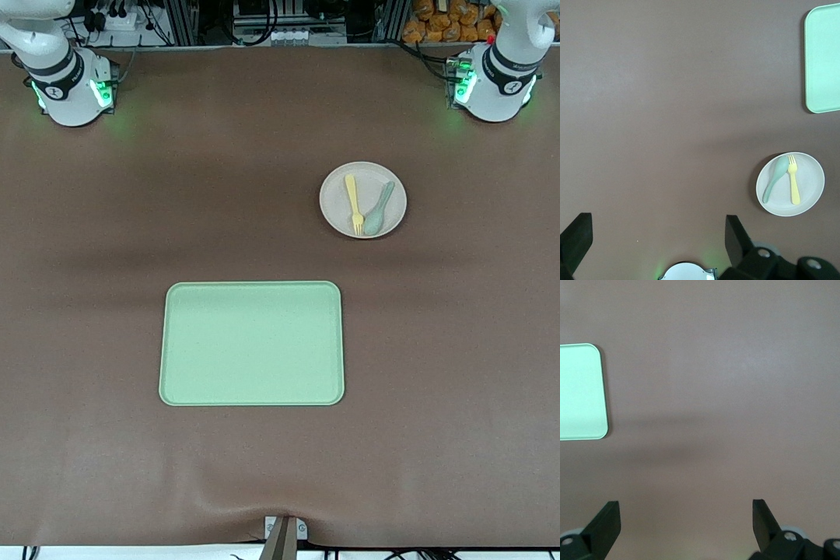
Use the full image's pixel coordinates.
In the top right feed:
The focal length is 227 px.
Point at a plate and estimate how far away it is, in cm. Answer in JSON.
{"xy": [808, 175], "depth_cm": 65.9}
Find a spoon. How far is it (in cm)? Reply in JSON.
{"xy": [773, 184], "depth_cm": 65.7}
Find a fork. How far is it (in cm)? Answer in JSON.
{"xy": [793, 186], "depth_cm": 66.4}
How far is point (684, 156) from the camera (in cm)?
64.8
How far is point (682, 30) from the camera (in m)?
0.574
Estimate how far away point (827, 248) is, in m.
0.724
